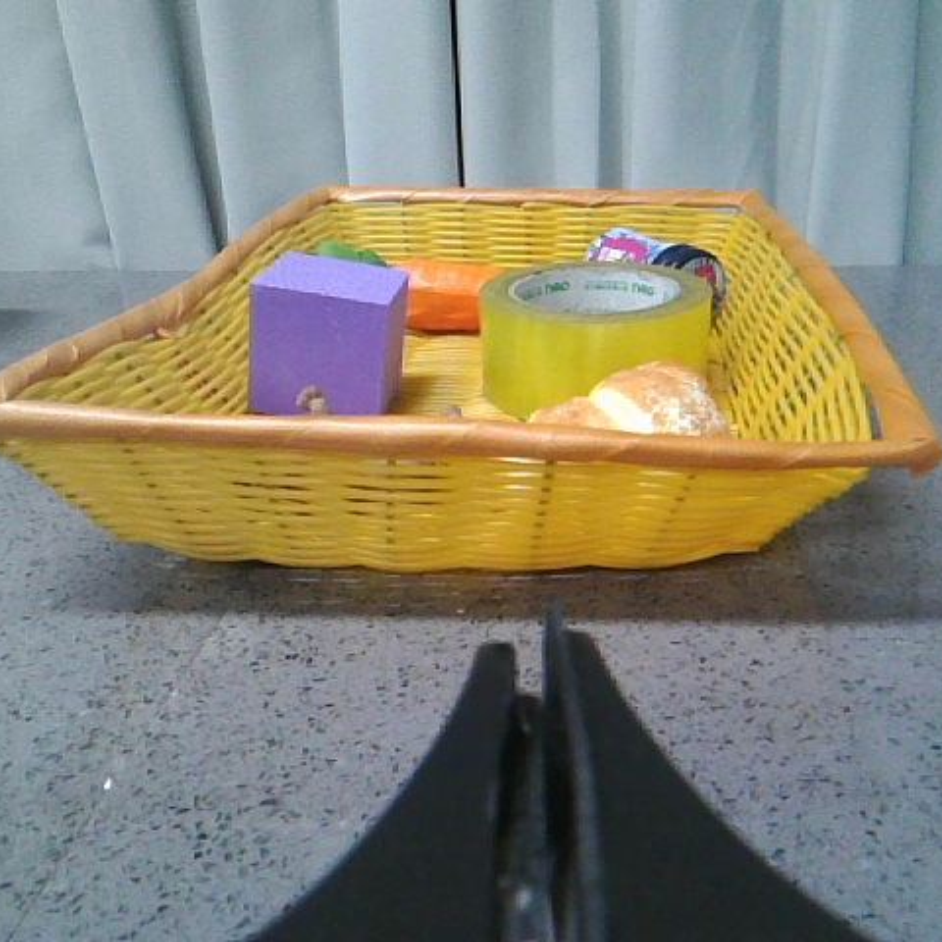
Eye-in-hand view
<question>Lateral offset direction of the tape relative to the TCP: left or right?</question>
<answer>Right</answer>
<question>Along the approach axis only, how far from the fingertips to the yellow basket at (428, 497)?</question>
<answer>Approximately 15.9cm</answer>
<question>Should you shift left or right to be lined up with the purple block?</question>
<answer>Left</answer>
<question>left or right to line up w/ the yellow basket?</question>
<answer>Left</answer>
<question>Left of the end effector or right of it, where's the bread roll?</question>
<answer>Right</answer>
